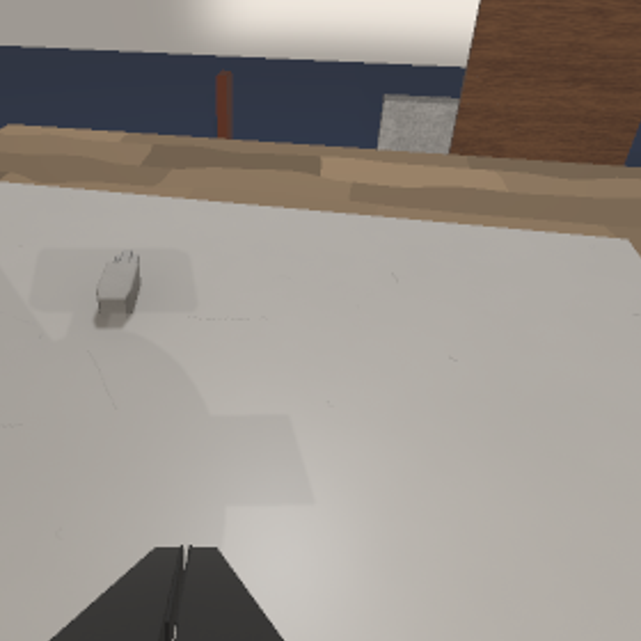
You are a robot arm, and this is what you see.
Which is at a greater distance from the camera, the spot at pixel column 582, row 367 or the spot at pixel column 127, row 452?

the spot at pixel column 582, row 367

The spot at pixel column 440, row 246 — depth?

~0.352 m

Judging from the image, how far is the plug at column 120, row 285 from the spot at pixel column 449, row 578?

~0.181 m

